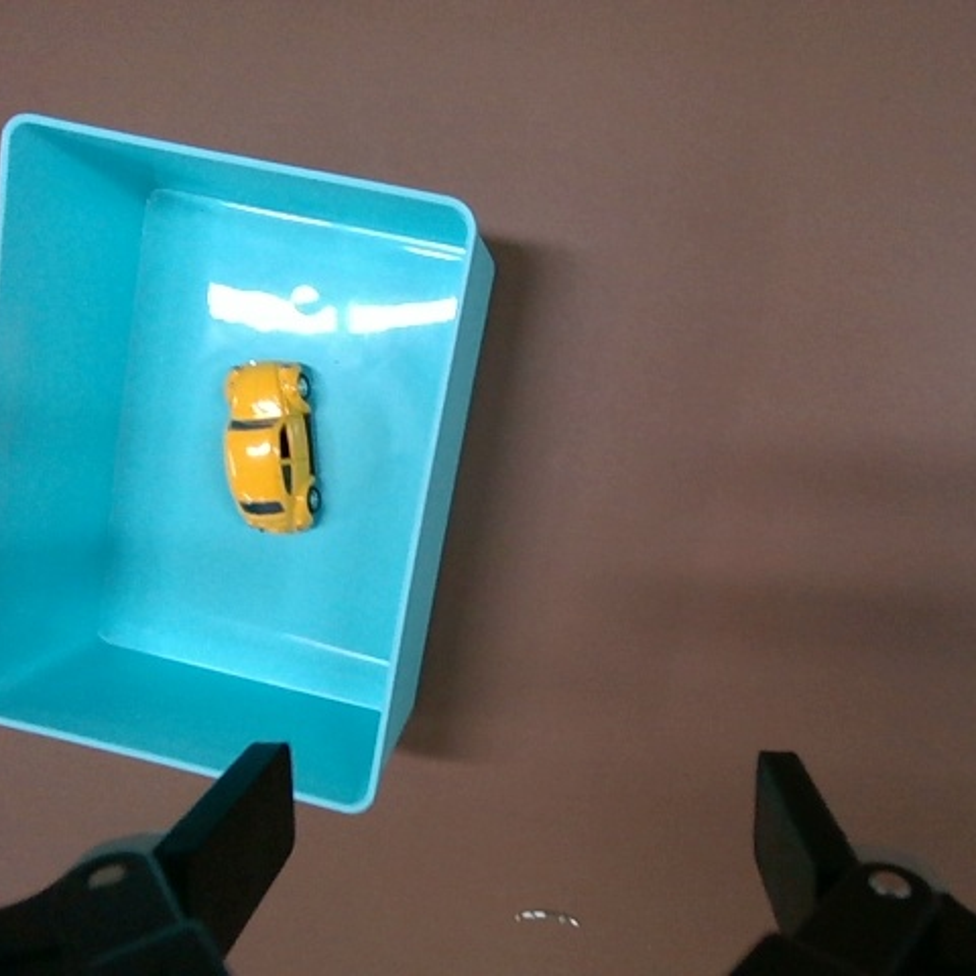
- Straight-line distance, gripper fingertips to the yellow beetle car? Roughly is fine.
- 14 in
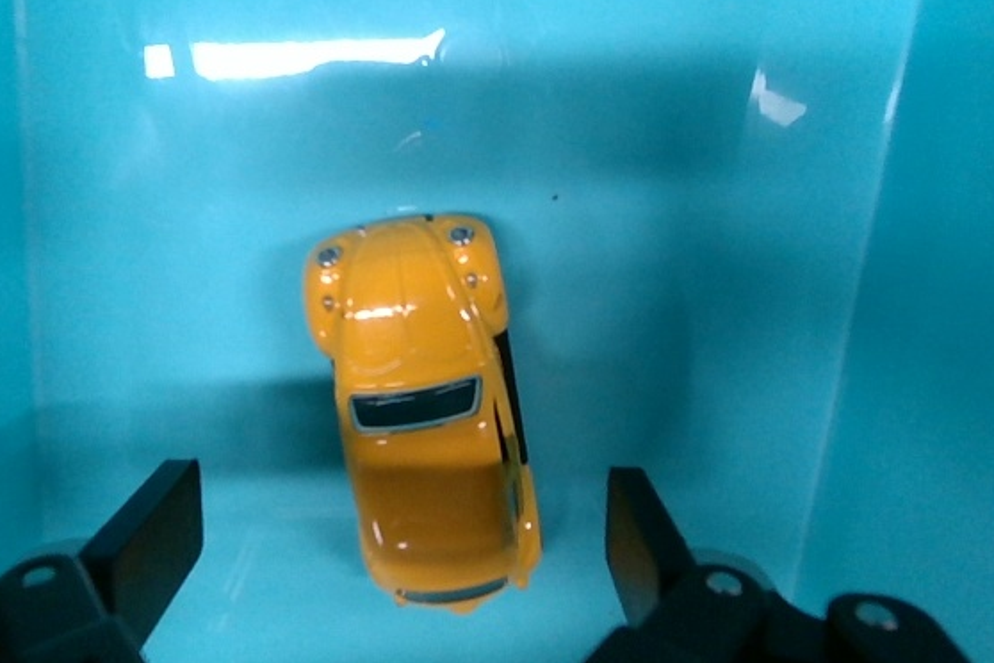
- Straight-line distance, gripper fingertips to the turquoise bin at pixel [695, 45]? Roughly is fine.
- 5 in
